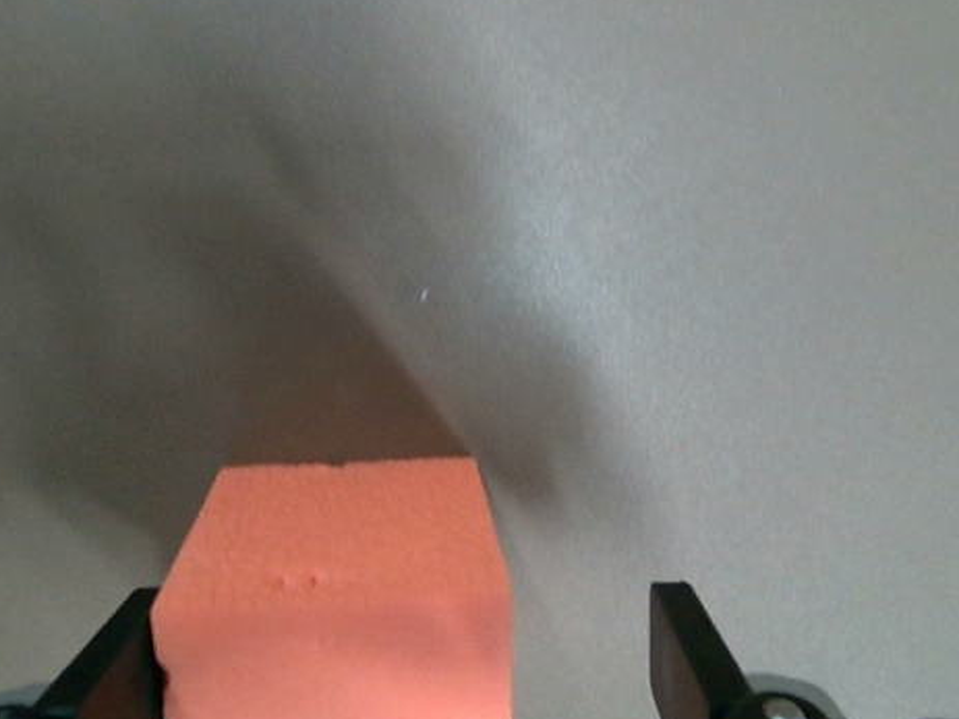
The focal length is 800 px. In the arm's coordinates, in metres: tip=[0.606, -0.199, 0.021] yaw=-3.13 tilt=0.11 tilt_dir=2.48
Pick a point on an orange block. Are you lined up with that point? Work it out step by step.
Orange block: at (340, 624)
Going straight down, the gripper lands at: (415, 597)
Offset right in the picture ≈ -0.013 m
Offset up in the picture ≈ 0.016 m (measured parallel to the ground, though from here the point appears below the landing spot)
Picture right, in the arm's axes = (cos(yaw), sin(yaw)) = (cos(-3.13), sin(-3.13)) = (-1.000, -0.012)
Picture up, in the arm's axes = (-sin(yaw), cos(yaw)) = (0.012, -1.000)
Move = offset right × picture right + offset up × picture up = -0.013 × (-1.000, -0.012) + 0.016 × (0.012, -1.000) = (0.013, -0.016) m
New position = tip + move = (0.606, -0.199) + (0.013, -0.016) = (0.619, -0.215) m
Distance to move = √(0.013² + (-0.016)²) = 0.021 m
Lined up (within 0.02 m)? 0.021 ≥ 0.02, so no
